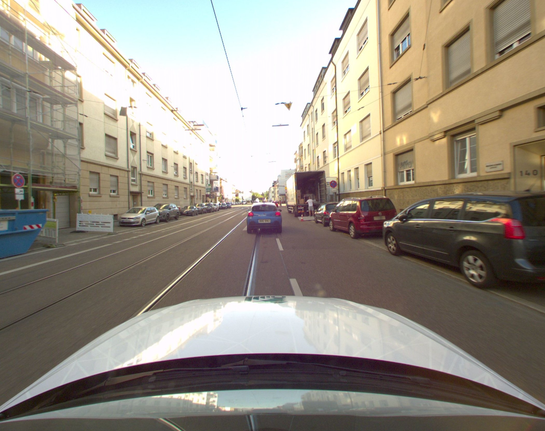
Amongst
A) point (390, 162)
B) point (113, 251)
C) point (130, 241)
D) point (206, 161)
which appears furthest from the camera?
point (206, 161)

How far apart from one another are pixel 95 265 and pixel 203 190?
46.9 meters

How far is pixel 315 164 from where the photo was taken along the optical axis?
117 ft

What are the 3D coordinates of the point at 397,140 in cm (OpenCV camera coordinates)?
(682, -409, 1397)

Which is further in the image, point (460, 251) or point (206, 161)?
point (206, 161)

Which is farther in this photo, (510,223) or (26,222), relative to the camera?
(26,222)

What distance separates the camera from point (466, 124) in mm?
9252

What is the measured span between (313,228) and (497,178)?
25.5 ft

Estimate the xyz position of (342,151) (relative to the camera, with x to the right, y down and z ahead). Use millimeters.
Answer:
(6427, -5929, 23468)

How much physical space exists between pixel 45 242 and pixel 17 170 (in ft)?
11.0

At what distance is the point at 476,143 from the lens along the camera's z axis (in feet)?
29.3

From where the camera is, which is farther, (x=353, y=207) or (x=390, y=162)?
(x=390, y=162)

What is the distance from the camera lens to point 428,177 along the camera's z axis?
1164cm

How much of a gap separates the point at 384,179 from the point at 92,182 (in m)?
20.4

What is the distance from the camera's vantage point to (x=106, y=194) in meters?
19.5

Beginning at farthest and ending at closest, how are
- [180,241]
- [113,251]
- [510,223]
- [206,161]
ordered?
[206,161], [180,241], [113,251], [510,223]

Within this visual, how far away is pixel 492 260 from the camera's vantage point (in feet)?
14.0

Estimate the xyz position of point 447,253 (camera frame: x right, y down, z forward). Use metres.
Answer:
(3.46, 0.73, 5.23)

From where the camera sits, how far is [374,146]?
16750mm

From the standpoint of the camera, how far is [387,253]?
7.33 meters

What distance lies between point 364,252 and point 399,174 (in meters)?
8.91

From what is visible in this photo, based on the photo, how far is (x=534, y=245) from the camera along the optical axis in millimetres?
3902

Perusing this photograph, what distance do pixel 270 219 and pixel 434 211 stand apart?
22.6 ft
